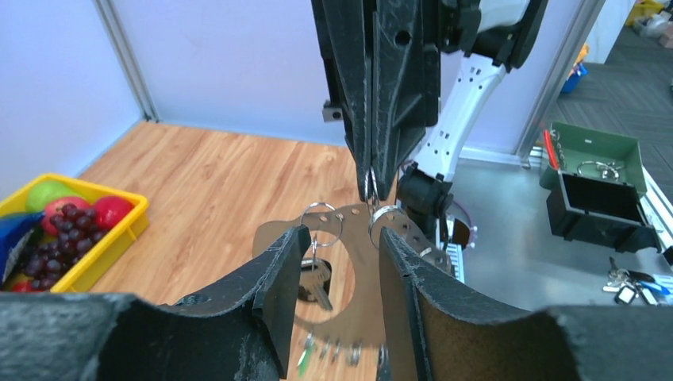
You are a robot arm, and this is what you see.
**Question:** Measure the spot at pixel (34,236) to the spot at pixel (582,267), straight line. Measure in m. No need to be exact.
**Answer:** 0.95 m

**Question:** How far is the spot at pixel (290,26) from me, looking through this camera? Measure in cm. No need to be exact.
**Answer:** 75 cm

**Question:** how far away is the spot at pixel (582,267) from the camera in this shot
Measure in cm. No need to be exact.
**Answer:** 62 cm

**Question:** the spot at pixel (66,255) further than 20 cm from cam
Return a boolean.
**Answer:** true

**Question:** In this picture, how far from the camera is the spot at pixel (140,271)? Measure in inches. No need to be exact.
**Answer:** 23 in

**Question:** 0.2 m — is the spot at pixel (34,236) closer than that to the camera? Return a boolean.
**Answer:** false

